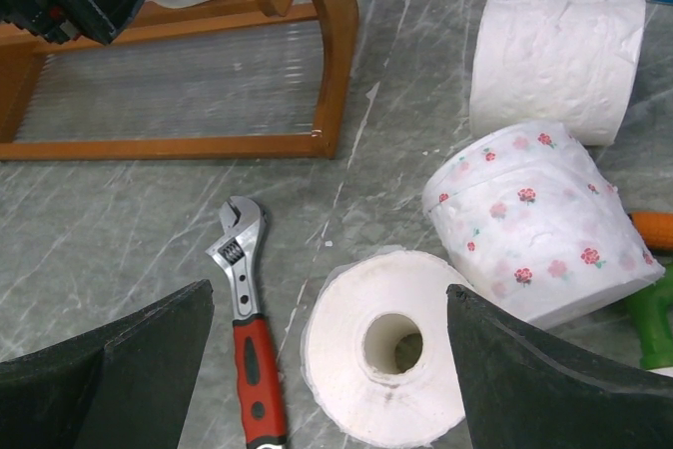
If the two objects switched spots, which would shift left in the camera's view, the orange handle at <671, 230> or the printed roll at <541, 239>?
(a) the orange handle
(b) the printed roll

(a) the orange handle

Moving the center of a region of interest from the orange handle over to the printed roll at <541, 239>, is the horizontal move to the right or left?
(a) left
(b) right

(a) left

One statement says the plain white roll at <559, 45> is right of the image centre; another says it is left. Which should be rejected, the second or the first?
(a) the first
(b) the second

(b) the second

